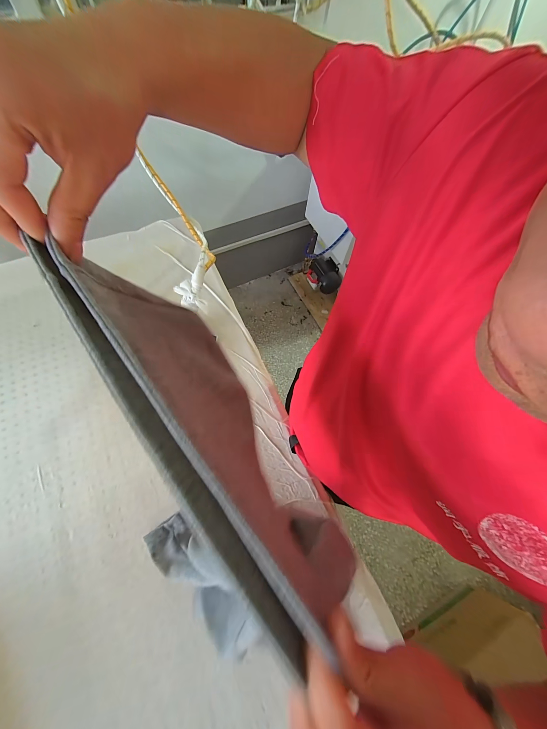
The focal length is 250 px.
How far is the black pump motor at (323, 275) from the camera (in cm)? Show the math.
Endpoints: (315, 258), (336, 292)
Actual span ≈ 23.0 cm
Span in the image = √((336 − 315)² + (292 − 258)²) = 40 px
Distance = focal length × actual span ÷ span in the image = 250 × 23.0 ÷ 40 = 143.8 cm
